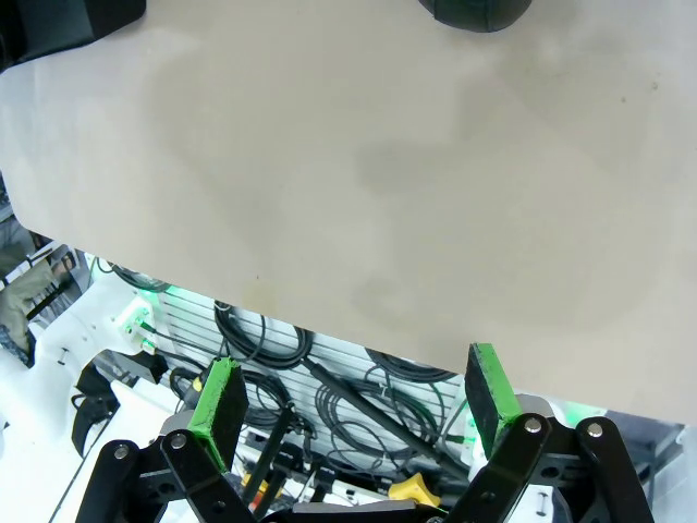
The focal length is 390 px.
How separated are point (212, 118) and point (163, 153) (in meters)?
0.078

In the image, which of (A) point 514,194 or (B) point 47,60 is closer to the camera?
(A) point 514,194

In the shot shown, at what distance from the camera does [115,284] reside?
28.28 inches

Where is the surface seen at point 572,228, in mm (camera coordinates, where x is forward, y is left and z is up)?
(254, -160, 31)

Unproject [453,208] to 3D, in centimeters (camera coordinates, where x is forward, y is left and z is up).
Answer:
(28.1, -7.6, 4.6)

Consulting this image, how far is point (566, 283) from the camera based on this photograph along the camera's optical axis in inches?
10.93

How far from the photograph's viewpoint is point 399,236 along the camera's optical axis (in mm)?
311

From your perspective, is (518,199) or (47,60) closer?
(518,199)

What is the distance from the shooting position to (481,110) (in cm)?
23.5

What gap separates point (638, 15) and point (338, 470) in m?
0.915

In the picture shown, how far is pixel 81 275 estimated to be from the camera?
2355 mm

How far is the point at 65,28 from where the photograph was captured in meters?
0.229

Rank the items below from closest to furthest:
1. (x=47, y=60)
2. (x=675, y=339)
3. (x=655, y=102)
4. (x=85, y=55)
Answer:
(x=655, y=102) < (x=675, y=339) < (x=85, y=55) < (x=47, y=60)

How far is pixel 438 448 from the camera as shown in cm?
66.5

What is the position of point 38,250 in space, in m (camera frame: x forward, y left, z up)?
(2.029, 2.056, 0.141)

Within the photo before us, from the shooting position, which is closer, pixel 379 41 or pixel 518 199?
pixel 379 41

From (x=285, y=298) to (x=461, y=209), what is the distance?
199mm

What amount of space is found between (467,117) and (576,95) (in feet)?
0.249

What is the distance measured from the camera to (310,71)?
260 millimetres

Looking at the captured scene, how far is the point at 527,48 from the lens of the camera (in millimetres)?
202

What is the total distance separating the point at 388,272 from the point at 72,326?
64.1 centimetres

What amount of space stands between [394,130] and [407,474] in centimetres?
70.9

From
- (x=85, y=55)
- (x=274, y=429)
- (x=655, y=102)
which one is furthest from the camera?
(x=274, y=429)
